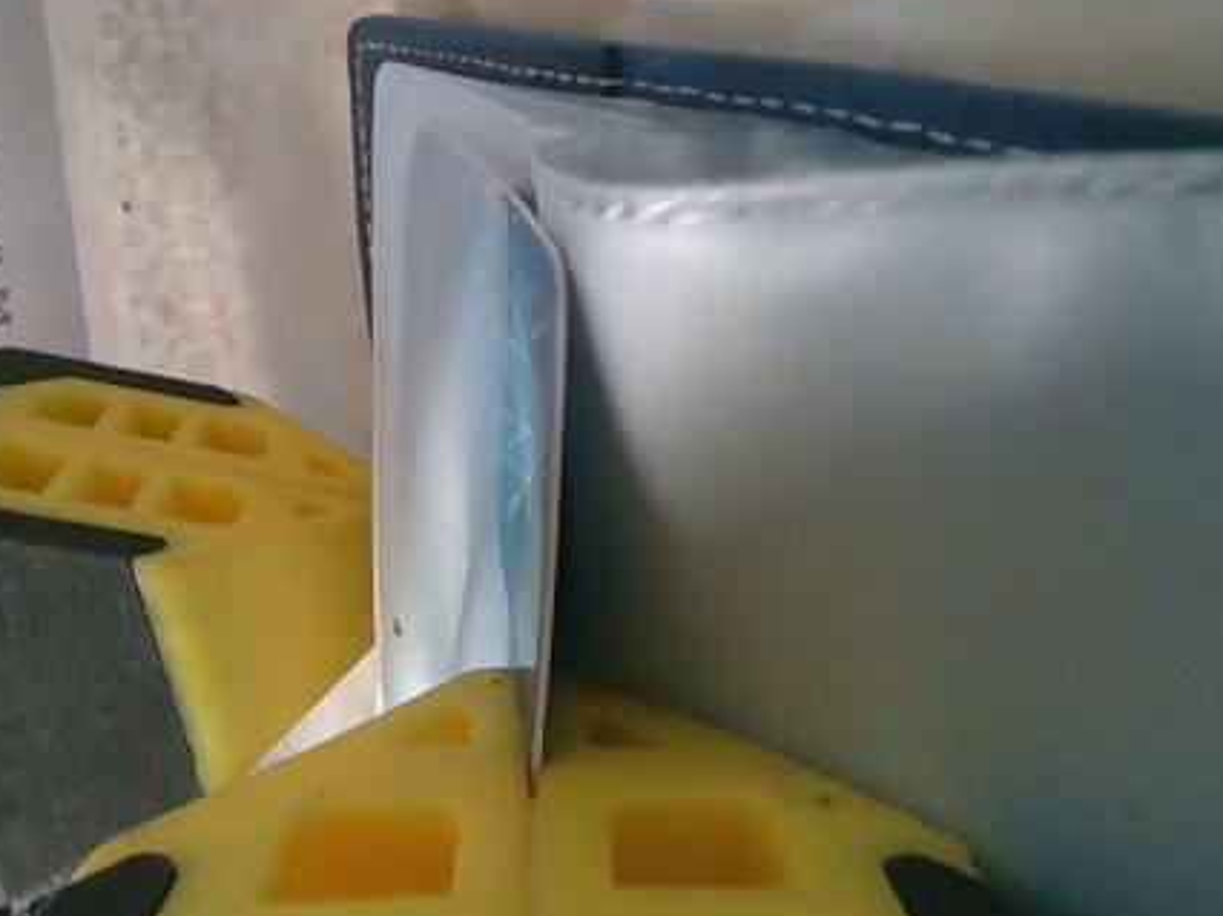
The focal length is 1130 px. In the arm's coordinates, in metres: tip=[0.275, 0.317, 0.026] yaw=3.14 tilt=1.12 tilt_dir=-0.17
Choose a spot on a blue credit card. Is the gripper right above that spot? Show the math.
Blue credit card: pixel (509, 437)
Going straight down, the gripper lands at: (704, 677)
Gap right in the image ≈ -0.010 m
Gap up in the image ≈ 0.022 m
Image right, in the arm's axes = (cos(yaw), sin(yaw)) = (cos(3.14), sin(3.14)) = (-1.000, 0.002)
Image up, in the arm's axes = (-sin(yaw), cos(yaw)) = (-0.002, -1.000)
Move = gap right · image right + gap up · image up = -0.010 · (-1.000, 0.002) + 0.022 · (-0.002, -1.000) = (0.010, -0.022) m
Target = tip + move = (0.275, 0.317) + (0.010, -0.022) = (0.285, 0.295) m
Distance to move = √(0.010² + (-0.022)²) = 0.024 m
Lined up (within 0.02 m)? 0.024 ≥ 0.02, so no
